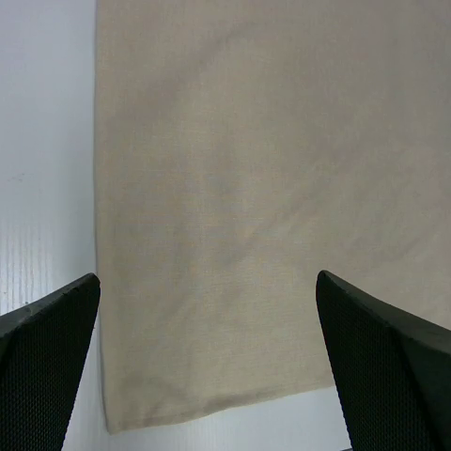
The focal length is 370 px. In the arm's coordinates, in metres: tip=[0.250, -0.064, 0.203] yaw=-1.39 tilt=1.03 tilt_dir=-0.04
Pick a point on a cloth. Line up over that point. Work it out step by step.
Cloth: at (283, 140)
Spot straight below the gripper: (135, 272)
Offset right in the picture ≈ 0.154 m
Offset up in the picture ≈ 0.138 m
Picture right, in the arm's axes = (cos(yaw), sin(yaw)) = (cos(-1.39), sin(-1.39)) = (0.180, -0.984)
Picture up, in the arm's axes = (-sin(yaw), cos(yaw)) = (0.984, 0.180)
Move = offset right × picture right + offset up × picture up = 0.154 × (0.180, -0.984) + 0.138 × (0.984, 0.180) = (0.164, -0.127) m
Target = tip + move = (0.250, -0.064) + (0.164, -0.127) = (0.414, -0.191) m
Length of the move = √(0.164² + (-0.127)²) = 0.207 m
Lined up before moving (within 0.02 m)? 0.207 ≥ 0.02, so no
